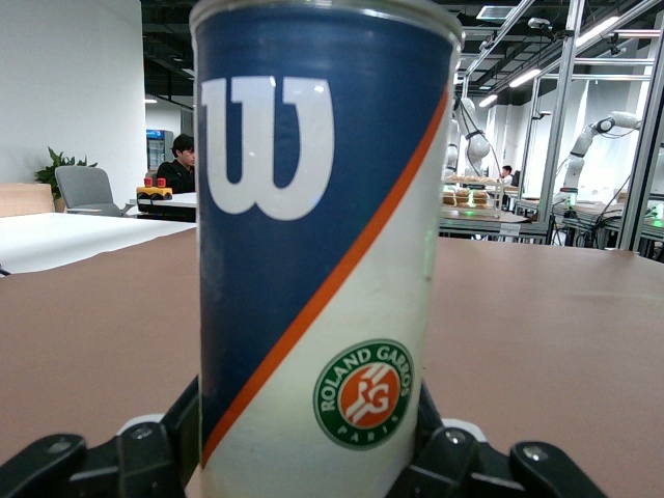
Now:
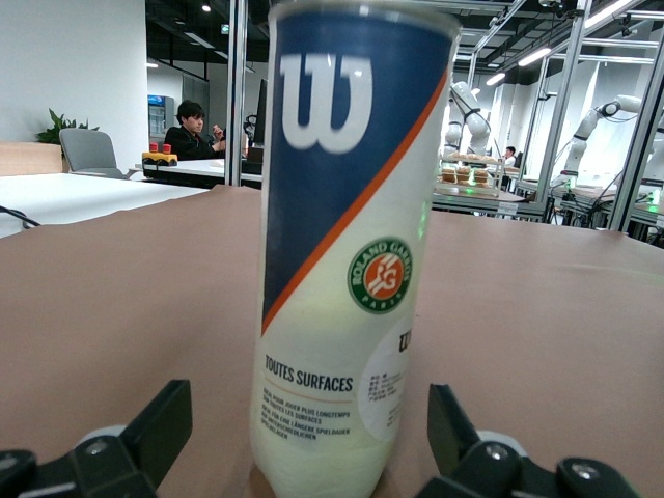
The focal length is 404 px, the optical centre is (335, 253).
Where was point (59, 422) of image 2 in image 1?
out of view
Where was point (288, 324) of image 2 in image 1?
[233, 464]
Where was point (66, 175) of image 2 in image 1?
[55, 215]
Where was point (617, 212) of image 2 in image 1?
[626, 230]
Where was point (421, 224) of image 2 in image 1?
[422, 312]
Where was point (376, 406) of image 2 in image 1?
out of view
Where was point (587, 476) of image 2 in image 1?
on the gripper
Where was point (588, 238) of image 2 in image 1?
[599, 259]
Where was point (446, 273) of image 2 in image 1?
[452, 310]
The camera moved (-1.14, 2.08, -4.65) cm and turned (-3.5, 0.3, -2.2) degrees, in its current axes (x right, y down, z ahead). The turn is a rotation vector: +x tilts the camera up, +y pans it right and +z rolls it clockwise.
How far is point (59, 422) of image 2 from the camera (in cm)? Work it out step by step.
In image 1: out of view, so can't triangulate
Depth ≈ 22.4 cm
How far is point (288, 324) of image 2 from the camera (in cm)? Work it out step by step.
In image 1: (233, 464)
Lens distortion: small
With the camera's turn undone = (233, 464) rotated by (3.5, -0.3, 2.2) degrees = (226, 430)
Disparity in y = 430 - 324 = 106 px
Pixels from centre = 430 - 253 = 177 px
Depth = (focal length × move down - pixels from centre × move ahead) / disparity = (404 × 2.08 - 177 × (-4.65)) / 106 = (840.32 - (-823.05)) / 106 = 1663.37 / 106 = 15.7 cm
